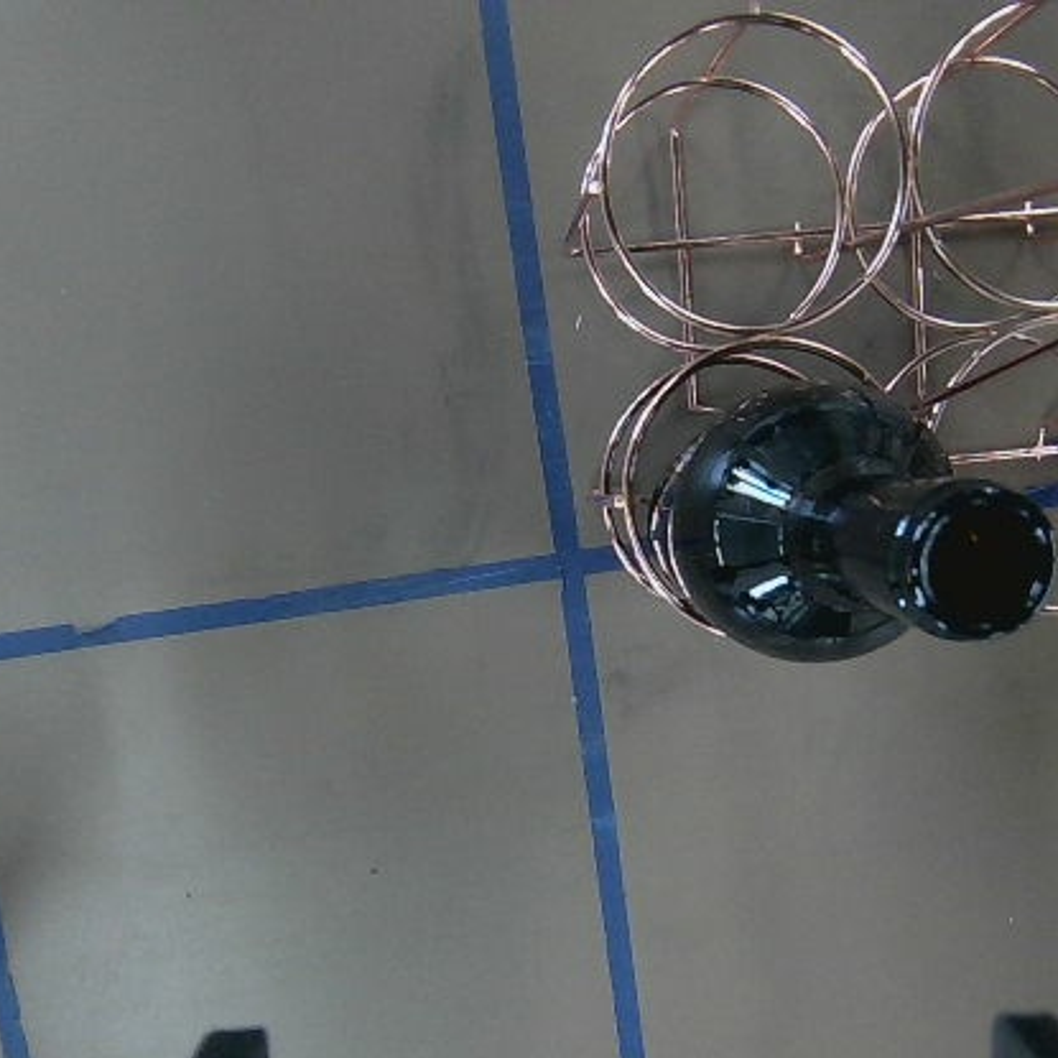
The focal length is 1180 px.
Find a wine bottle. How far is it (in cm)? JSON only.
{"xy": [817, 523], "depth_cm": 25.9}
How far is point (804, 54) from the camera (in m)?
0.428
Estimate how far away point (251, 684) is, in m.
0.452
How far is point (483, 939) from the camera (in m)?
0.470
